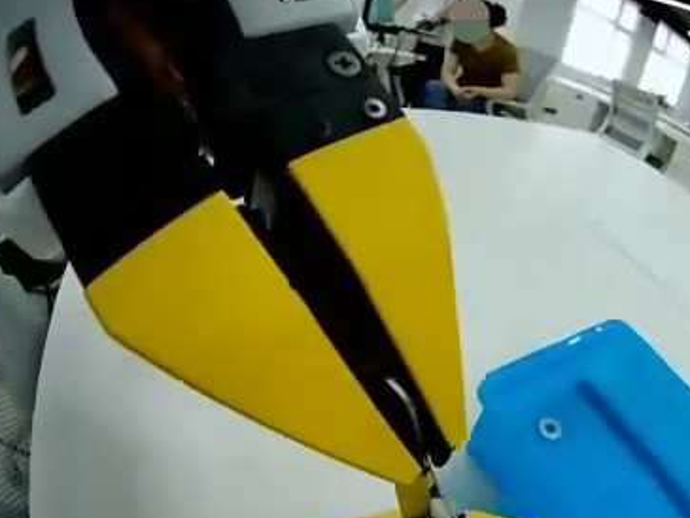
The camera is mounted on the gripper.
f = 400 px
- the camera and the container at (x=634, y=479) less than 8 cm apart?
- No
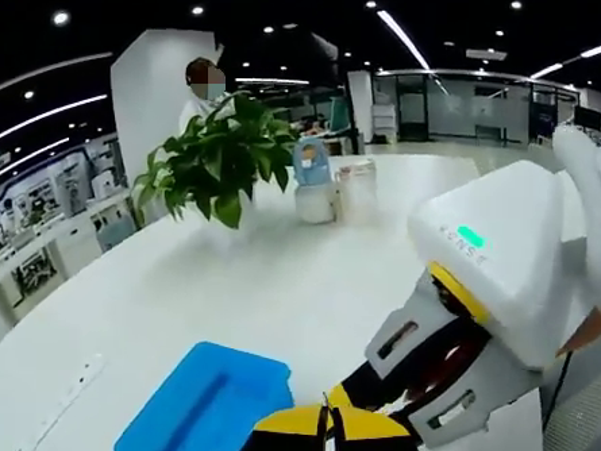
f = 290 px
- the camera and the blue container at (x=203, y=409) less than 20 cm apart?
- No
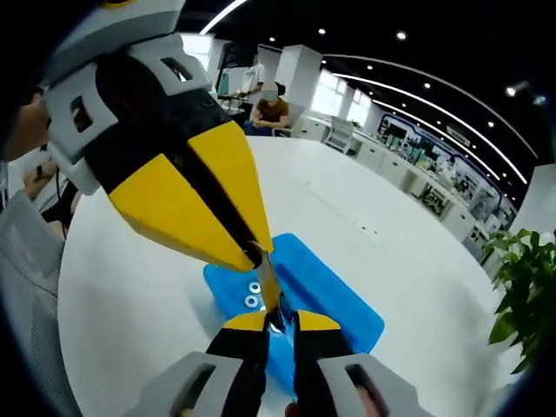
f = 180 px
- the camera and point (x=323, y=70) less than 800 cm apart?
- Yes
